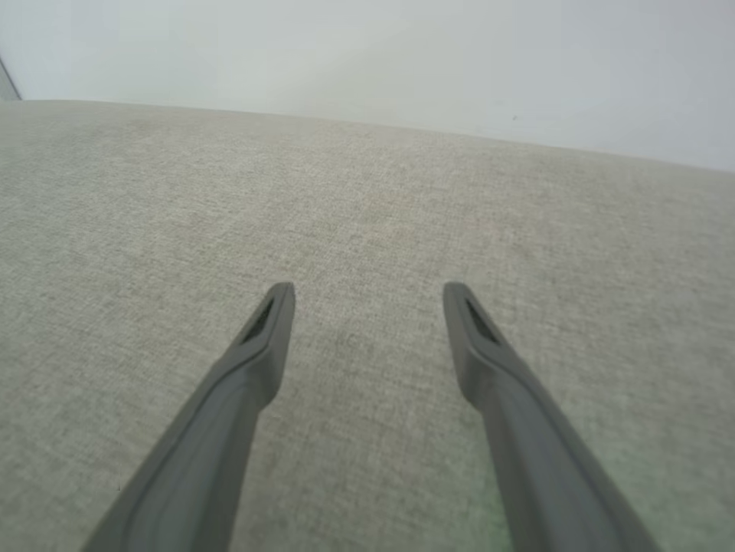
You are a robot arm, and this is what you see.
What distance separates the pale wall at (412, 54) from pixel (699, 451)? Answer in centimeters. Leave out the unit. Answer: 46.3
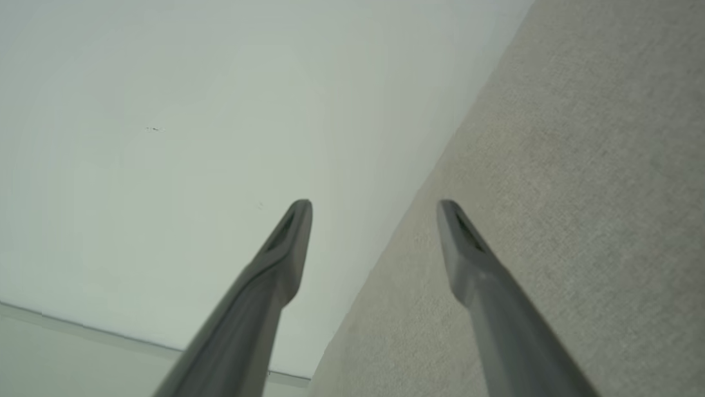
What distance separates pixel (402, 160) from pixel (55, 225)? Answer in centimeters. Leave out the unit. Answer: 89.4
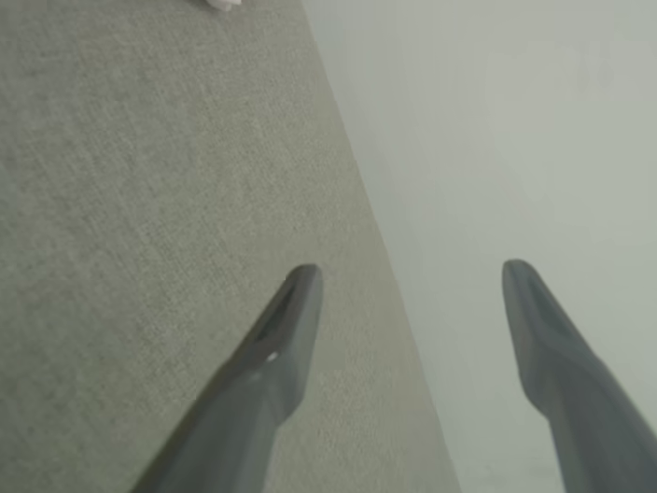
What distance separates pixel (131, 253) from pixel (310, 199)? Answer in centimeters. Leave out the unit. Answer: 14.5
